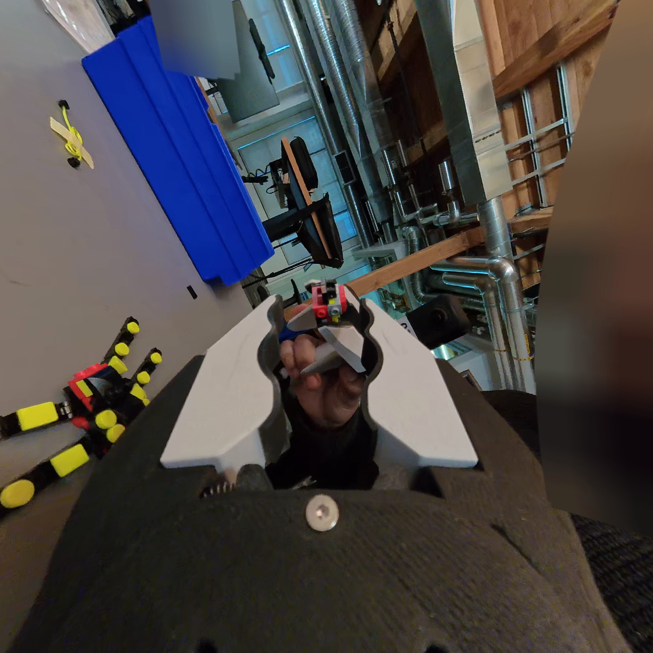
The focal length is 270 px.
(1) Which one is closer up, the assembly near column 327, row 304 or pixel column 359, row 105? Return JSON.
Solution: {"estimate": "assembly near column 327, row 304"}
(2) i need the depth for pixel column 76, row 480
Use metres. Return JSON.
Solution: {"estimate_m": 0.12}
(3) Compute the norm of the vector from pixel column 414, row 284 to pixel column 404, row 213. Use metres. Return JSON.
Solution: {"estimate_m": 1.15}
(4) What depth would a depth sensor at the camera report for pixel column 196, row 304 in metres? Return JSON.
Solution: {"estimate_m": 0.33}
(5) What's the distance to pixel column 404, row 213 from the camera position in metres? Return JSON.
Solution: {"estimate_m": 4.26}
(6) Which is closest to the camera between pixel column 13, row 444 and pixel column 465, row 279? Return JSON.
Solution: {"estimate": "pixel column 13, row 444"}
